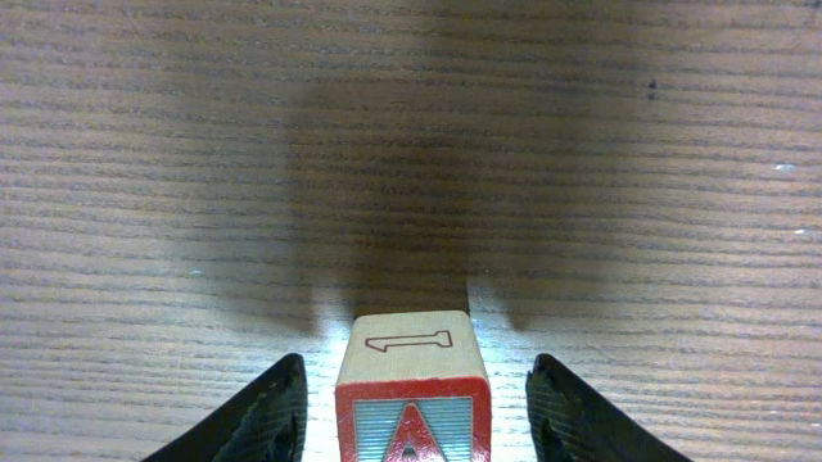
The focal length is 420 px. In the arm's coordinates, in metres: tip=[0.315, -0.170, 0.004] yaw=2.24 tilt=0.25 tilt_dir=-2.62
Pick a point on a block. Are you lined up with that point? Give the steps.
Block: at (410, 353)
Spot straight below the gripper: (410, 379)
Gap right in the picture ~ 0.000 m
Gap up in the picture ~ 0.009 m
Picture right, in the arm's axes = (cos(yaw), sin(yaw)) = (cos(2.24), sin(2.24)) = (-0.620, 0.784)
Picture up, in the arm's axes = (-sin(yaw), cos(yaw)) = (-0.784, -0.620)
Move = gap right * picture right + gap up * picture up = 0.000 * (-0.620, 0.784) + 0.009 * (-0.784, -0.620) = (-0.007, -0.006) m
Goal = tip + move = (0.315, -0.170) + (-0.007, -0.006) = (0.308, -0.176) m
Distance to move = sqrt((-0.007)**2 + (-0.006)**2) = 0.009 m
Lined up (within 0.02 m)? 0.009 < 0.02, so yes
